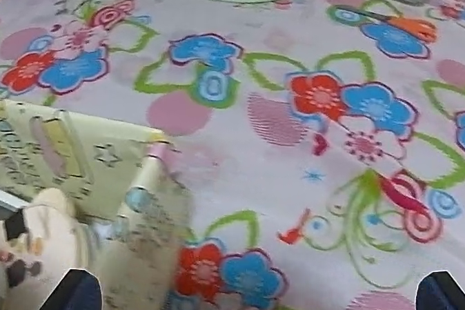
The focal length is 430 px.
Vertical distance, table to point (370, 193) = 0 mm
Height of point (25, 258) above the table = 49 mm
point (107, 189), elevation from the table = 55 mm
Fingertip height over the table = 114 mm
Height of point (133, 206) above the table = 96 mm
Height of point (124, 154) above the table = 82 mm
